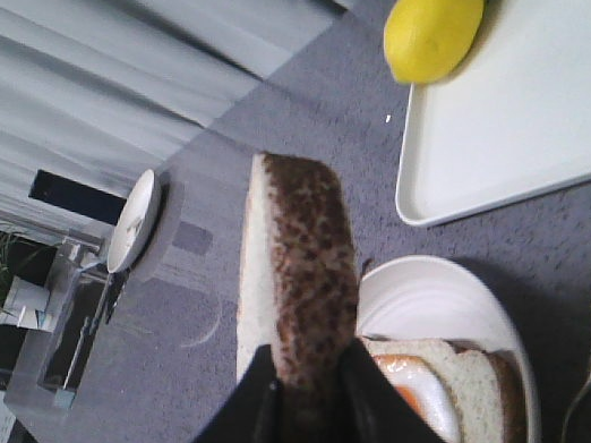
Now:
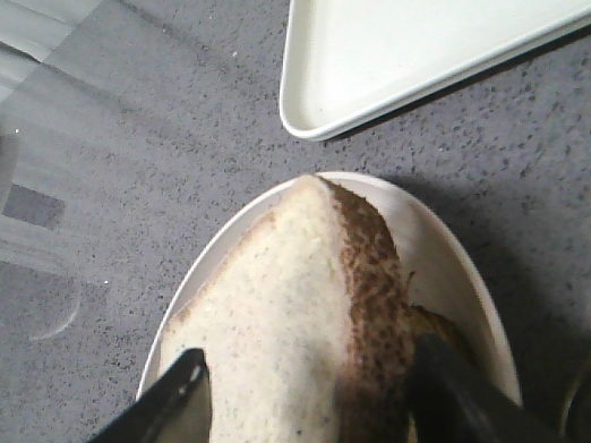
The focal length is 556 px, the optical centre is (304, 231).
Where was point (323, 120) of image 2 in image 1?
[427, 213]
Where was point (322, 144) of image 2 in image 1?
[425, 228]
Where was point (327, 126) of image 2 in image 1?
[429, 219]
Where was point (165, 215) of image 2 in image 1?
hidden
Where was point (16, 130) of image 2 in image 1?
[184, 179]
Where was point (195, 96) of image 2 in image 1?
hidden
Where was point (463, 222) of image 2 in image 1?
[517, 296]
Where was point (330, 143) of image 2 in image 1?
[431, 228]
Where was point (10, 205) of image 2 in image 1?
[181, 244]
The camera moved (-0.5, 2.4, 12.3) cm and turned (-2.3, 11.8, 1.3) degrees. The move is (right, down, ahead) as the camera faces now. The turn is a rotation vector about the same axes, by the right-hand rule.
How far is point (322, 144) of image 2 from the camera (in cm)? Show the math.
Match in image 1: (425, 228)
Lens distortion: small
With the camera's turn undone = (425, 228) rotated by (2.3, -11.8, -1.3) degrees = (308, 205)
Parallax in y = 205 − 144 = 61 px
Pixels from centre = 205 − 231 = -26 px
Depth = (focal length × move down − pixels from centre × move ahead) ÷ parallax = (556 × 2.4 − (-26) × 12.3) ÷ 61 = (1334.4 − (-319.8)) ÷ 61 = 1654.2 ÷ 61 = 27.1 cm
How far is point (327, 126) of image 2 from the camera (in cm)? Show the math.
Match in image 1: (429, 219)
Lens distortion: small
With the camera's turn undone = (429, 219) rotated by (2.3, -11.8, -1.3) degrees = (312, 196)
Parallax in y = 196 − 126 = 70 px
Pixels from centre = 196 − 231 = -35 px
Depth = (focal length × move down − pixels from centre × move ahead) ÷ parallax = (556 × 2.4 − (-35) × 12.3) ÷ 70 = (1334.4 − (-430.5)) ÷ 70 = 1764.9 ÷ 70 = 25.2 cm
